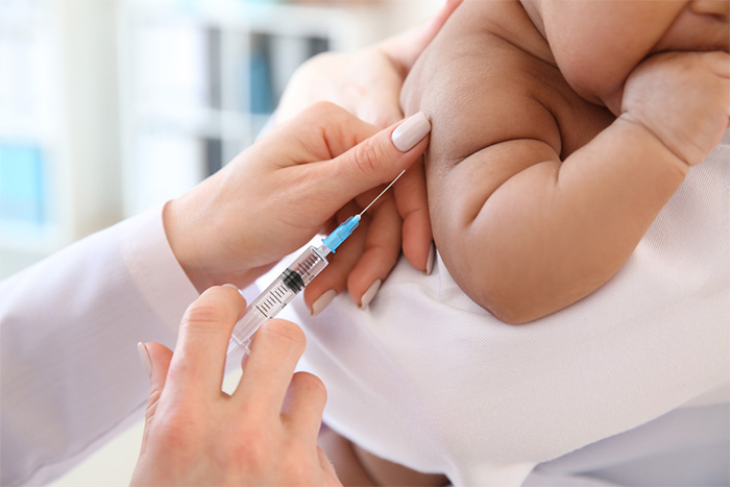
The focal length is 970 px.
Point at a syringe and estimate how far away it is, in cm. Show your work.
Pixel: (293, 281)
Opposite edges: (228, 354), (404, 170)
Size in pixels = √((404 − 228)² + (354 − 170)²) = 255 px
Actual size ≈ 8.9 cm
Distance = focal length × actual size ÷ size in pixels = 970 × 8.9 ÷ 255 = 33.9 cm
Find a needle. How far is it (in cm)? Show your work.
Pixel: (382, 193)
Opposite edges: (358, 216), (405, 170)
Size in pixels = √((405 − 358)² + (216 − 170)²) = 66 px
Actual size ≈ 2.4 cm
Distance = focal length × actual size ÷ size in pixels = 970 × 2.4 ÷ 66 = 35.3 cm
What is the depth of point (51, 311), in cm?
37.7
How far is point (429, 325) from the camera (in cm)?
33.2
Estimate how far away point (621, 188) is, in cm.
28.0
